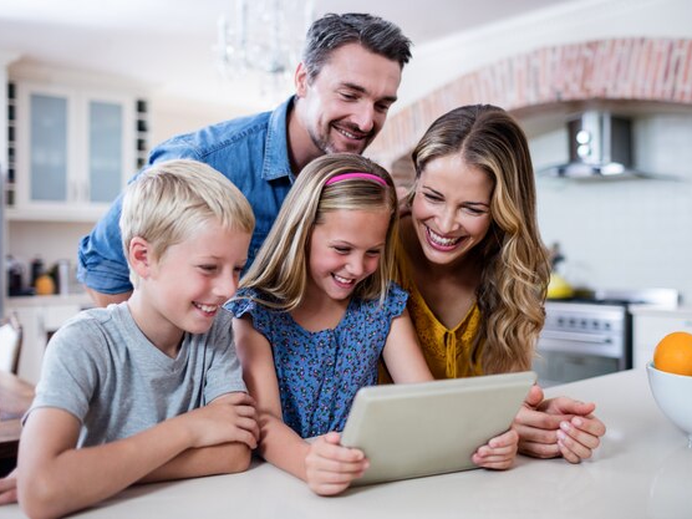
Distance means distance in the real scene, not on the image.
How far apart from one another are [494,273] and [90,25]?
3565 mm

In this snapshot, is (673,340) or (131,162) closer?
(673,340)

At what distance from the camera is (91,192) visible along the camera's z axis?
5.44 metres

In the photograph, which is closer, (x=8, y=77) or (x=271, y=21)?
(x=271, y=21)

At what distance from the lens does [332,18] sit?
1654mm

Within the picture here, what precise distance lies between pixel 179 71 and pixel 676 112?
11.9 ft

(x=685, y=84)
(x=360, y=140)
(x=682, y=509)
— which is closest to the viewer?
(x=682, y=509)

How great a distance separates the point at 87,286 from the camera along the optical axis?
1.92m

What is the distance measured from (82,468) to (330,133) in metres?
1.06

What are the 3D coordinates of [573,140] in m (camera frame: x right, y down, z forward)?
(1.48, -0.78, 4.42)

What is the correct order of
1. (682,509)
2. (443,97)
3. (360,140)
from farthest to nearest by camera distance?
(443,97) > (360,140) > (682,509)

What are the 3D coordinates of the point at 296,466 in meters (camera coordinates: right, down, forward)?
(-0.07, 0.28, 0.94)

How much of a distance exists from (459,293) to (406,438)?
0.81m

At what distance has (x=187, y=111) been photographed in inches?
275

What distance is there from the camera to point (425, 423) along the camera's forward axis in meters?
0.86

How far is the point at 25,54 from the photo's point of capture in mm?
4803

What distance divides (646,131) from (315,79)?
3.38 m

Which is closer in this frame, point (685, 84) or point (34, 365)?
point (685, 84)

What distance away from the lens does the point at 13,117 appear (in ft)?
16.7

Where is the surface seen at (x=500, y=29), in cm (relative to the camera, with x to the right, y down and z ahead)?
(102, -151, 446)

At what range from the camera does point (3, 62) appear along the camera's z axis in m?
4.79

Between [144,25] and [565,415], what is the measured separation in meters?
3.91

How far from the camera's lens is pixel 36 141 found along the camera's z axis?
5.18 meters
